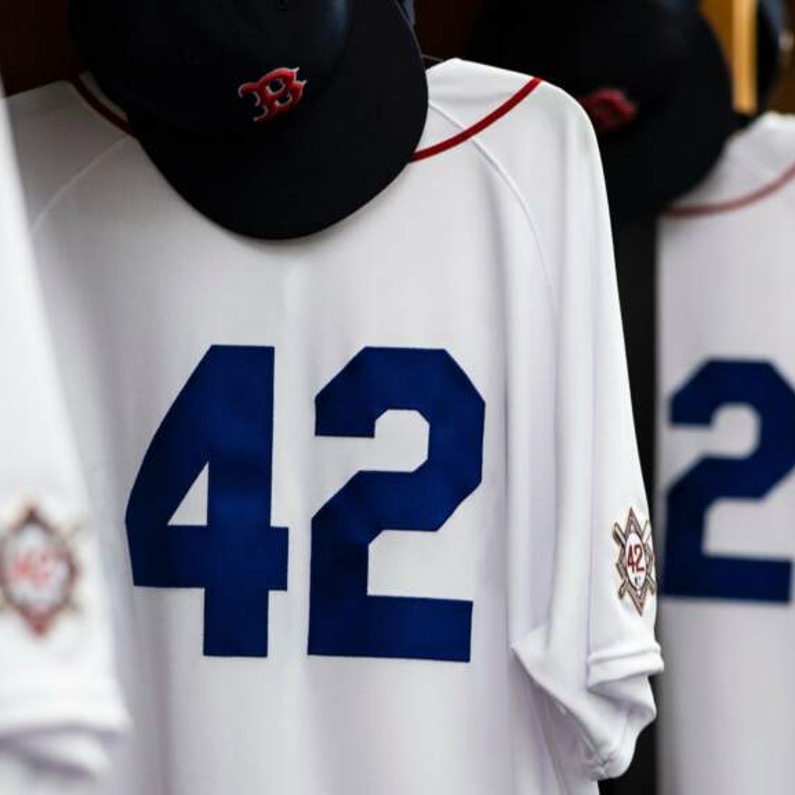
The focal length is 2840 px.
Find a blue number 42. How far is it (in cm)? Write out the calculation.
Pixel: (337, 526)
Opposite edges: (126, 521), (479, 481)
Apparent span = sqrt((479 - 126)^2 + (521 - 481)^2) = 355 px
True span: about 22.3 cm
Distance = focal length * true span / apparent span = 2840 * 22.3 / 355 = 178.4 cm
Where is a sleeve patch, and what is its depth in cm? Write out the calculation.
Pixel: (33, 567)
Opposite edges: (20, 512), (48, 632)
Apparent span = sqrt((48 - 20)^2 + (632 - 512)^2) = 123 px
True span: about 6.3 cm
Distance = focal length * true span / apparent span = 2840 * 6.3 / 123 = 145.5 cm
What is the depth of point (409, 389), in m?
1.777
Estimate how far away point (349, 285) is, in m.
1.782
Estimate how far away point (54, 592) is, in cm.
145.1
